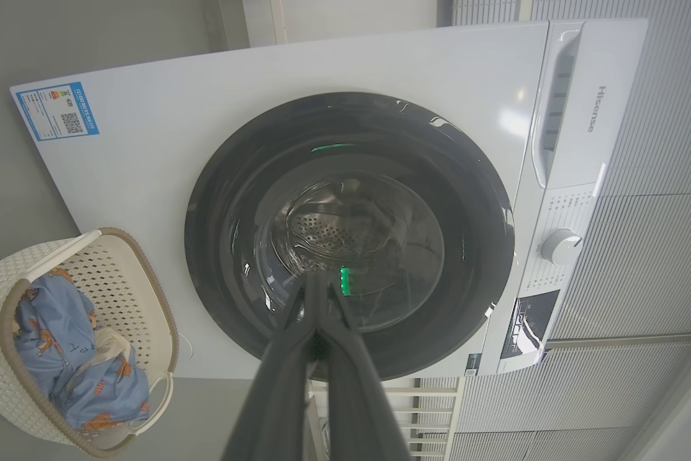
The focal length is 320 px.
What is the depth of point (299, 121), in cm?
38.4
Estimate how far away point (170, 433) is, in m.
0.762
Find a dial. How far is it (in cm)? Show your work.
Position in the image: (560, 246)
Opposite edges: (553, 263), (566, 228)
Size in pixels = sqrt((566 - 553)^2 + (263 - 228)^2) = 37 px
Actual size ≈ 5.6 cm
Depth = focal length * actual size / size in pixels = 320 * 5.6 / 37 = 48.4 cm
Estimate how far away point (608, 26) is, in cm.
34.7
